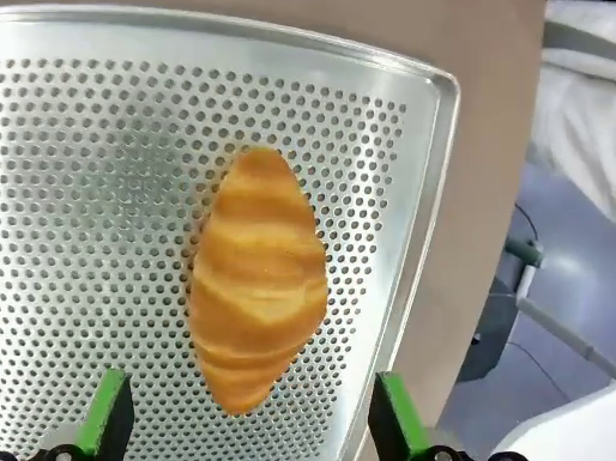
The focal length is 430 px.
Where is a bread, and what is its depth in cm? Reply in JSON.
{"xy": [259, 283], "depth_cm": 18.7}
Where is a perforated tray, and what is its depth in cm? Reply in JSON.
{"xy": [52, 145], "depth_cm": 18.6}
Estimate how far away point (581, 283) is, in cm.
174.6
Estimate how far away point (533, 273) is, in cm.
149.4
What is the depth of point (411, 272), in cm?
25.6
